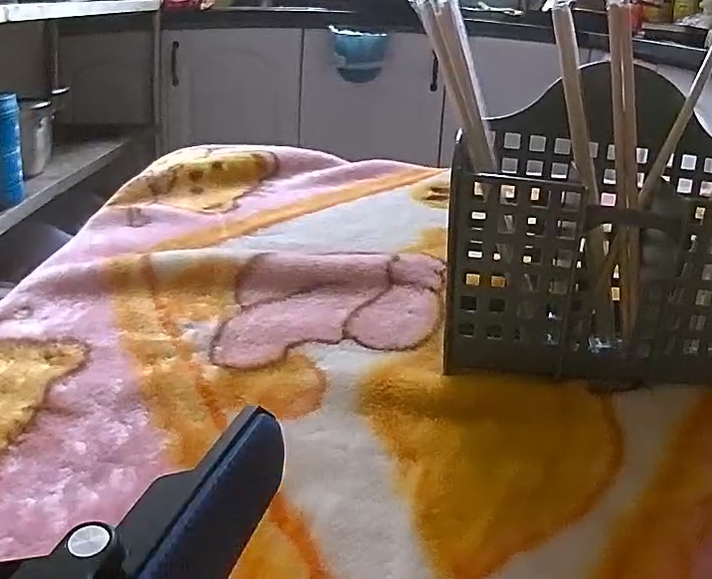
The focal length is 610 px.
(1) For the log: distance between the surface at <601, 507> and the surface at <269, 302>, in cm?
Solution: approx 23.5 cm
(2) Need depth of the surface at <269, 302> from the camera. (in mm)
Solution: Maybe 385 mm.
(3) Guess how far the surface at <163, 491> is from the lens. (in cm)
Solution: About 9.3 cm from the camera.
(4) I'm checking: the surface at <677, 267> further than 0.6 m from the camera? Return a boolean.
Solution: false
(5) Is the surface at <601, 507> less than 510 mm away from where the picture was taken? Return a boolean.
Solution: true
